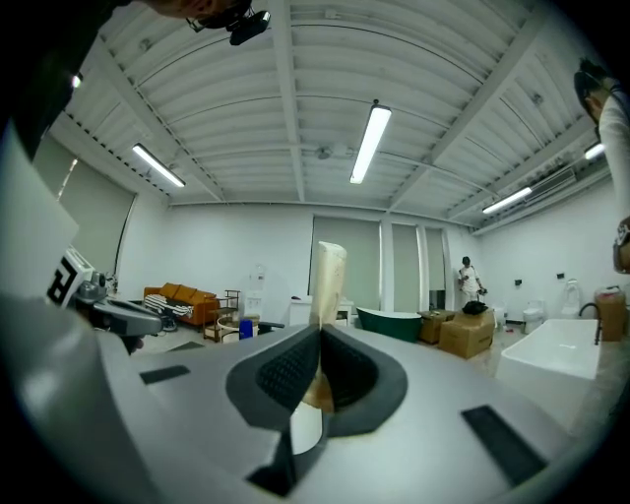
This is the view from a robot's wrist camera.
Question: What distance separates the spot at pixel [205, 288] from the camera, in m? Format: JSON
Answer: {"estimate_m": 2.822}

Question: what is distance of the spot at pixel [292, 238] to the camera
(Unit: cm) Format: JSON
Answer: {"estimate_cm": 317.8}

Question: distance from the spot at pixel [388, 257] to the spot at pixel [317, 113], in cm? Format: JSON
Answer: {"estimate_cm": 290.8}

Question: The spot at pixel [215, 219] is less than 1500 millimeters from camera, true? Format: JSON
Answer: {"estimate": false}

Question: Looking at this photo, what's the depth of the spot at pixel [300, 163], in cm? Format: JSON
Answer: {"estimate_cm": 206.8}

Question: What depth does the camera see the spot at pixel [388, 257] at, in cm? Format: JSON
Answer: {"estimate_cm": 310.8}

